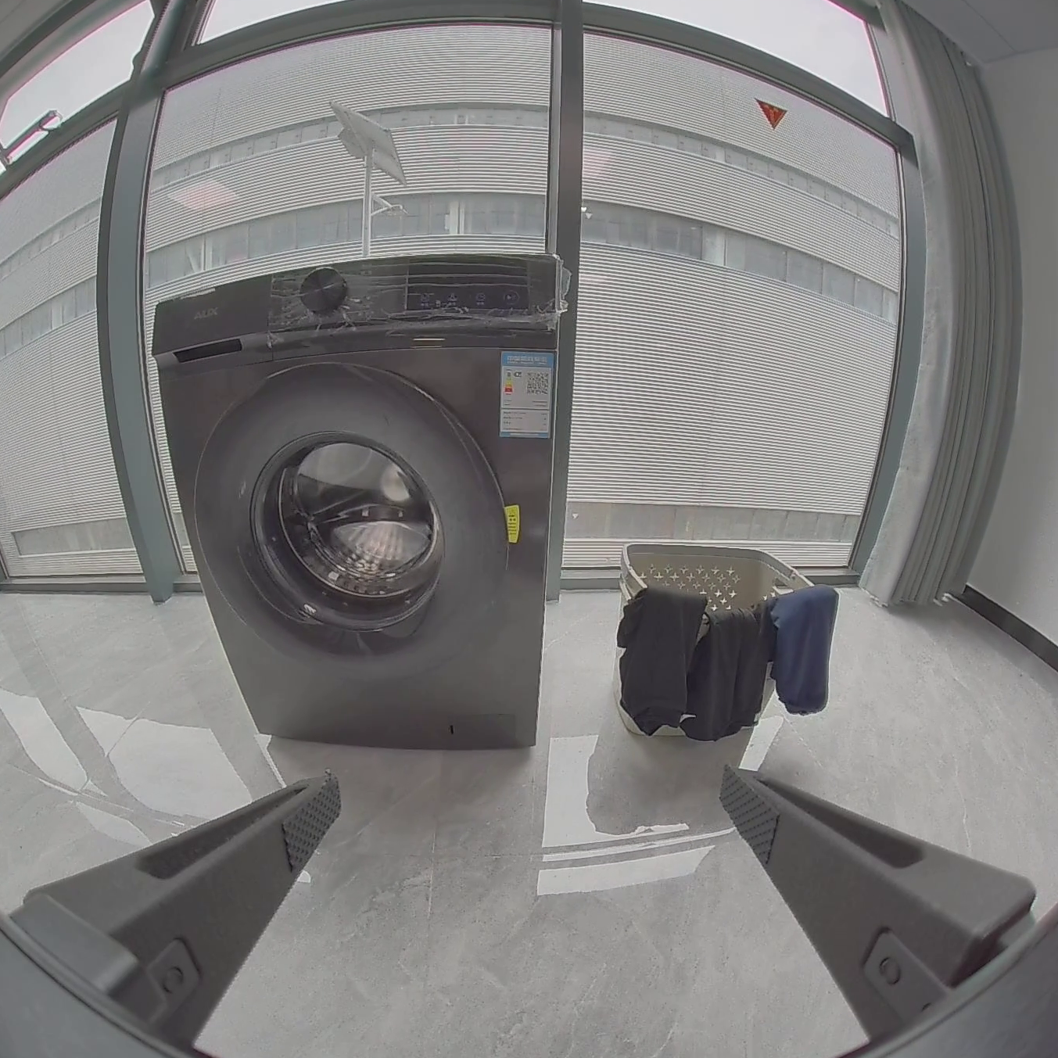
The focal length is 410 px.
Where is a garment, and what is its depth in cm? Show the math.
Pixel: (660, 620)
Edge pixels: (622, 655), (688, 667)
Apparent size = sqrt((688 - 622)^2 + (667 - 655)^2) = 67 px
Real size ≈ 11.3 cm
Distance = focal length * real size / apparent size = 410 * 11.3 / 67 = 69.1 cm
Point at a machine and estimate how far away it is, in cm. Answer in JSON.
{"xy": [358, 420], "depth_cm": 46.3}
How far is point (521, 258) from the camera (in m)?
0.42
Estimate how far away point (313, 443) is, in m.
0.50
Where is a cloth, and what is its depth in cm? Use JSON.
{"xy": [728, 670], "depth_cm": 66.1}
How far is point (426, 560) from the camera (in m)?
0.59
